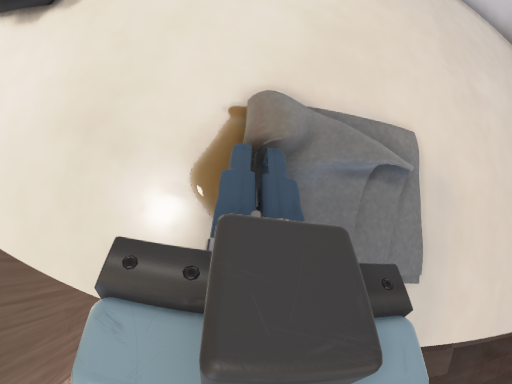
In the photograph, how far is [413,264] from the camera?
17.1 centimetres

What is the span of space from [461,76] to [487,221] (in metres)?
0.190

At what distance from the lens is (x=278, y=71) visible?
19.3cm

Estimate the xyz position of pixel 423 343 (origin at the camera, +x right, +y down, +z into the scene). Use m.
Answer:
(0.141, 0.127, 0.161)

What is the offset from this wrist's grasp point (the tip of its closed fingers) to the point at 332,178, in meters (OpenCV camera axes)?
(0.052, 0.007, 0.013)

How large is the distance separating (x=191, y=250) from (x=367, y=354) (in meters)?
0.054

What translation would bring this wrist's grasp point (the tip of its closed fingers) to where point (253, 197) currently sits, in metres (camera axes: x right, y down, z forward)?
(-0.001, 0.019, -0.045)

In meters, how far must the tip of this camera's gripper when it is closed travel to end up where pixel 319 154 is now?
0.041

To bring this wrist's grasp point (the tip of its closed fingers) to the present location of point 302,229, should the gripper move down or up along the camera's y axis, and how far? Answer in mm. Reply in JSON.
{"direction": "down", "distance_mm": 24}

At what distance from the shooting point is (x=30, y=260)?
134mm

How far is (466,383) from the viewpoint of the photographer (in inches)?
40.60

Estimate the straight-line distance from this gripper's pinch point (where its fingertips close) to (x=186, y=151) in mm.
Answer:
48

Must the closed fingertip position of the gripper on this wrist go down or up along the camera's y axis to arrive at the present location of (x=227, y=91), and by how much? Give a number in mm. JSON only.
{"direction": "up", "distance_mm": 58}

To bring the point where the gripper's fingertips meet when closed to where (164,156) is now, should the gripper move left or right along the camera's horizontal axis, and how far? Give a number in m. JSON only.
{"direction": "left", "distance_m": 0.061}

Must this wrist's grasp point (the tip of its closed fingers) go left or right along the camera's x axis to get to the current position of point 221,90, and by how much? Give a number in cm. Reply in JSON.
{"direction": "left", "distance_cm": 2.5}

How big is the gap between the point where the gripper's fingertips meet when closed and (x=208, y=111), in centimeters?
5.6

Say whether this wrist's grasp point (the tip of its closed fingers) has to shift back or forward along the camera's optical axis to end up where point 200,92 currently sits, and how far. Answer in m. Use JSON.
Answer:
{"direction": "forward", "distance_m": 0.022}

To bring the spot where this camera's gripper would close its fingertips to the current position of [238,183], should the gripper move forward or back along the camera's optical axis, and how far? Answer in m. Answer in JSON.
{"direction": "back", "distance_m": 0.042}

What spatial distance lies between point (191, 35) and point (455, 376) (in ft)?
6.877

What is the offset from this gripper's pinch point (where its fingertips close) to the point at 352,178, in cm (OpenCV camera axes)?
(6.8, 0.7, 1.6)
